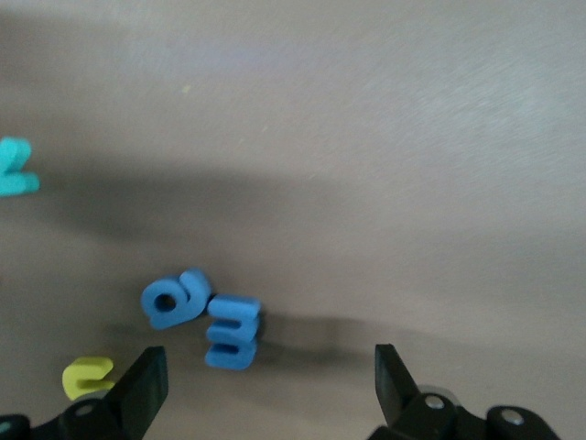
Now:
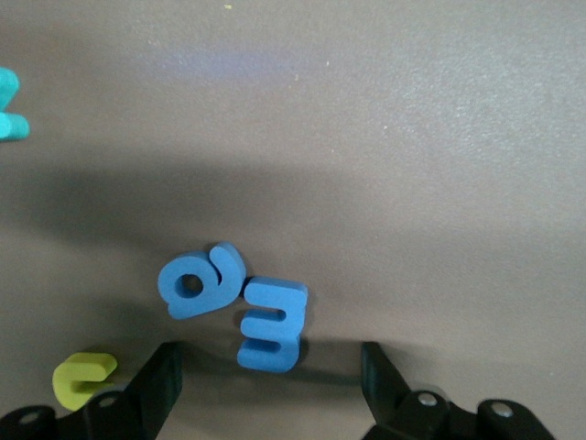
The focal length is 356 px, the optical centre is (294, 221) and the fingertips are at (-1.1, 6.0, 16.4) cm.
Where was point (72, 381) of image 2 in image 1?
[77, 380]
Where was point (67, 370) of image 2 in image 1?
[73, 371]
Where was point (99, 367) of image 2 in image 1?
[98, 368]
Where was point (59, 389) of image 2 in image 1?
[67, 385]
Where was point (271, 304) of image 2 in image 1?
[229, 316]
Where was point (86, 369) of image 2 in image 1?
[88, 370]
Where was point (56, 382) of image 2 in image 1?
[65, 380]
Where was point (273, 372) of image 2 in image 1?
[235, 369]
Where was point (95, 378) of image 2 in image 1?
[95, 377]
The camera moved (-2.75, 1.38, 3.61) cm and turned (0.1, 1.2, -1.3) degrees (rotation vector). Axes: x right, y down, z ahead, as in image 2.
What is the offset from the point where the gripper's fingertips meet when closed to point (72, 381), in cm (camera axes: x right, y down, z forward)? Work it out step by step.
Same point in image 1: (77, 380)
Lens distortion: small
With the camera's turn undone = (77, 380) rotated by (-0.1, -1.2, 1.3) degrees = (63, 378)
Parallax in x = 63 - 72 = -9 px, too small to triangulate
Estimated depth ≈ 14.8 cm
Right of the camera ≈ -9.4 cm
Down from the camera ≈ 6.8 cm
From the fingertips = (right, down, depth) - fingertips = (-9.4, 6.8, 14.8) - (-1.1, 6.0, 16.4) = (-8.3, 0.8, -1.6) cm
Would closing now pinch that exact spot? no
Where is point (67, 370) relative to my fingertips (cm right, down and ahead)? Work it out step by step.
Same point in image 1: (73, 371)
Lens distortion: small
With the camera's turn undone = (73, 371) rotated by (-0.1, -1.2, 1.3) degrees = (59, 369)
Parallax in x = 59 - 67 = -8 px, too small to triangulate
Estimated depth ≈ 14.6 cm
Right of the camera ≈ -9.5 cm
Down from the camera ≈ 6.2 cm
From the fingertips = (right, down, depth) - fingertips = (-9.5, 6.2, 14.6) - (-1.1, 6.0, 16.4) = (-8.4, 0.2, -1.8) cm
Would closing now pinch that exact spot? no
